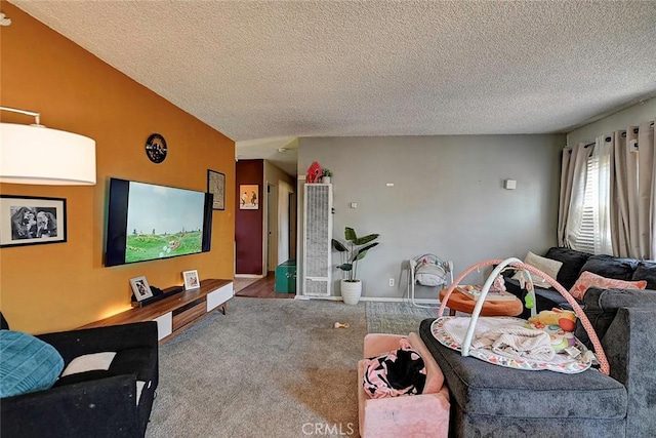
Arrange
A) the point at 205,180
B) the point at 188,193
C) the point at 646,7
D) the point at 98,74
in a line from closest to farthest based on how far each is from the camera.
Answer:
the point at 646,7
the point at 98,74
the point at 188,193
the point at 205,180

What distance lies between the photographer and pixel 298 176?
4.47 meters

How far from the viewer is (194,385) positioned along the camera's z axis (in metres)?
2.11

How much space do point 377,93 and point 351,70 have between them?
538mm

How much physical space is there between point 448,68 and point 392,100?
2.35ft

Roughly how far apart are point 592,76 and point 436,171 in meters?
2.05

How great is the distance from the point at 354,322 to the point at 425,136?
111 inches

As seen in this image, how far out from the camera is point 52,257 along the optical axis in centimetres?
191

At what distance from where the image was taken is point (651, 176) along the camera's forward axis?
2.74 m

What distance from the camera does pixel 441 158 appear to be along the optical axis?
4.32m

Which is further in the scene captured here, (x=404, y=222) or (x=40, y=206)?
(x=404, y=222)

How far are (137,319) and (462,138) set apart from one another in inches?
174

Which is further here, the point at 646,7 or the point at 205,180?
the point at 205,180

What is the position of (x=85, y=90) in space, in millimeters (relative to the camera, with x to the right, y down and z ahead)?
(-1754, -927, 2133)

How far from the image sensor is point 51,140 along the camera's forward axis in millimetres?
1399

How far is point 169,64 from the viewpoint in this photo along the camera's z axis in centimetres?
228

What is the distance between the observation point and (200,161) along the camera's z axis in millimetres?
3629

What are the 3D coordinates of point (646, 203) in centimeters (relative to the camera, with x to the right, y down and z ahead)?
(300, -15, 278)

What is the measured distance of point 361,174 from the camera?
441 centimetres

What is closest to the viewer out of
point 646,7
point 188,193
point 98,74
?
point 646,7

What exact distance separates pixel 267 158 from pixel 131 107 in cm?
340

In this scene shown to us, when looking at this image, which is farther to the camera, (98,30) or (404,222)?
(404,222)

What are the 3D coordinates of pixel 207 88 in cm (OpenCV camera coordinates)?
(-111, -120, 271)
